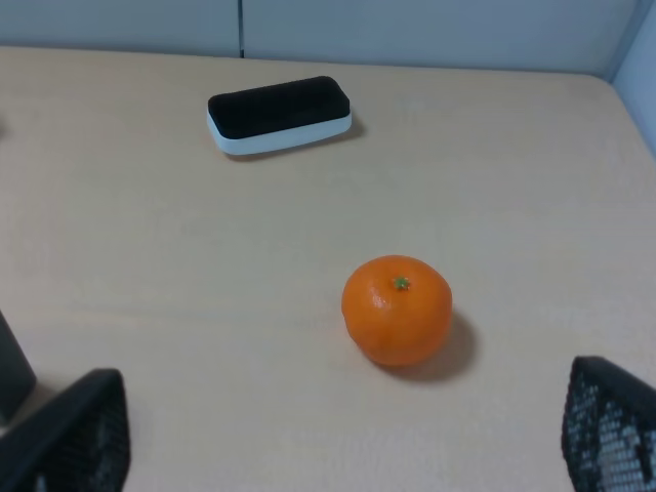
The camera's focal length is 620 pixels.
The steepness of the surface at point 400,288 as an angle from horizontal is 6°.
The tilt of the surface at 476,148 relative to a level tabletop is 0°.
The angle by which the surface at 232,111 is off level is 6°.
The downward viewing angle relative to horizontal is 49°.
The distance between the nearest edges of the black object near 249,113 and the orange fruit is 179 mm.
